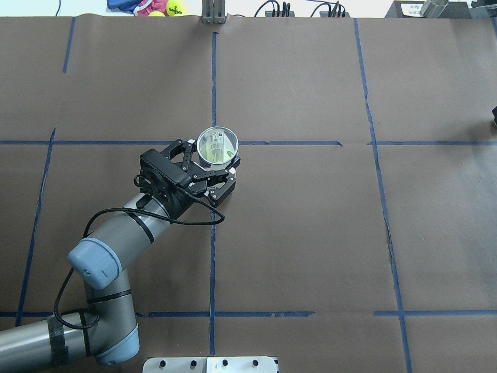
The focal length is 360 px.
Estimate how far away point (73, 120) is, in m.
0.916
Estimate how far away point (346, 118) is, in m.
0.930
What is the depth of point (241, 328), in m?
0.744
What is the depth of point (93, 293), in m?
0.607
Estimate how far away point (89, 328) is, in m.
0.581
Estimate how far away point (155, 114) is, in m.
0.928
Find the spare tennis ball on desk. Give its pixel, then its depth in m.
(173, 8), 1.120 m
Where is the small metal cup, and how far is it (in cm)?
(429, 10), 108.0 cm
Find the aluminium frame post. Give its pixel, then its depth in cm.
(213, 12), 99.3 cm
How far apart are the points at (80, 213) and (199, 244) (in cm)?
28.3
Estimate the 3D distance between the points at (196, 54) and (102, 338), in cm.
74.1
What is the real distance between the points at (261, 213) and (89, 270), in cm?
42.8
